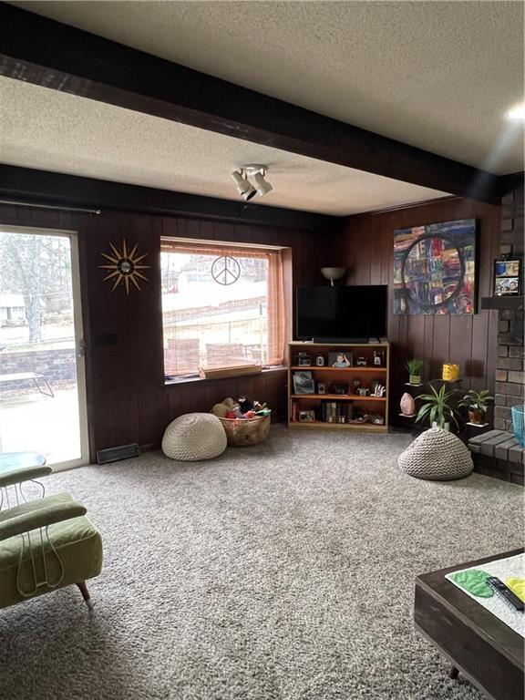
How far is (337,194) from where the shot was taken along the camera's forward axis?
14.1 ft

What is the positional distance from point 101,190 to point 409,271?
120 inches

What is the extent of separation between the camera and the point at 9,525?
1.91 metres

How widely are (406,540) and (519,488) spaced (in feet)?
4.28

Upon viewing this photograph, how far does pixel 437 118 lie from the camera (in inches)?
97.2

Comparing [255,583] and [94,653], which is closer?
[94,653]

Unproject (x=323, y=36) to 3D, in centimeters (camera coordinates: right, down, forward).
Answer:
(22, -113, 167)

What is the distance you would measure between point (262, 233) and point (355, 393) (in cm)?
205

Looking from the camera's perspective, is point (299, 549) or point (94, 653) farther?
point (299, 549)

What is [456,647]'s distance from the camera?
1624mm

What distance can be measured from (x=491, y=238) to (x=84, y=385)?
12.5ft

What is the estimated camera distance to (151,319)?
4.36 m

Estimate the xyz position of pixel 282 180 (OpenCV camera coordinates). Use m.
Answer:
(0.16, -1.38, 3.75)

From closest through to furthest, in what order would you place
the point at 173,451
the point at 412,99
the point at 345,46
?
the point at 345,46 → the point at 412,99 → the point at 173,451

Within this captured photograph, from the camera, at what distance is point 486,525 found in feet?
9.42

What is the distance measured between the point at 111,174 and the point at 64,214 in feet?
1.85

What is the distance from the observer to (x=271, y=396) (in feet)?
17.4

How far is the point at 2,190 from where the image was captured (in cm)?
334

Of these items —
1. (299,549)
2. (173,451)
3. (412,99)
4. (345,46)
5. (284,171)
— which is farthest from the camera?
(173,451)

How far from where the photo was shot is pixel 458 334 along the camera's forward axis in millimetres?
4426

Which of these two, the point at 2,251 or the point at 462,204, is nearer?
the point at 2,251

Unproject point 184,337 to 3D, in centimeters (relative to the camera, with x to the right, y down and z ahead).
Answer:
(-81, -13, 478)

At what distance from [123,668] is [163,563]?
2.32 ft
